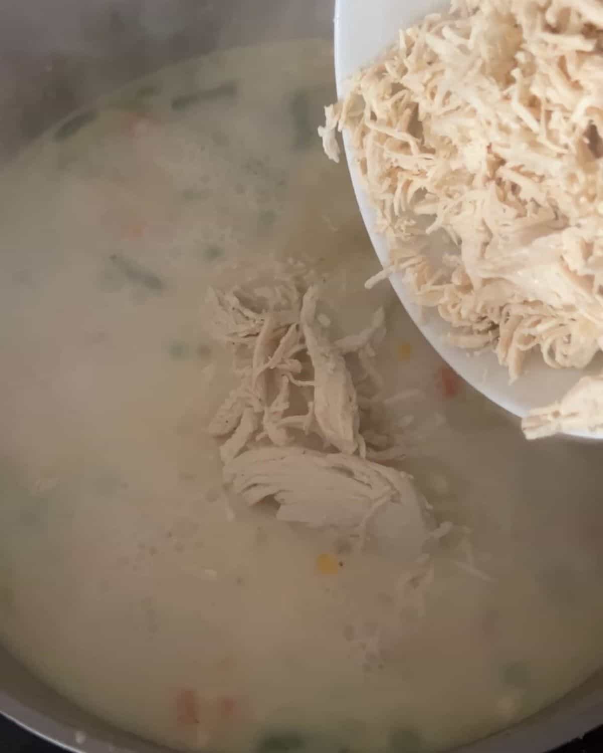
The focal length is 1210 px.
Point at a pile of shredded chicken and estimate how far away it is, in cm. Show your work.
Position in the image: (310, 418)
Edges: (238, 290), (410, 556)
Size in pixels = √((410 − 238)² + (556 − 290)²) = 317 px
True size ≈ 11.5 cm
Depth = focal length × true size ÷ size in pixels = 1210 × 11.5 ÷ 317 = 43.9 cm
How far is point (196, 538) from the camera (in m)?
0.425
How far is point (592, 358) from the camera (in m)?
0.388
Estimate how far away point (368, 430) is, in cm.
44.4
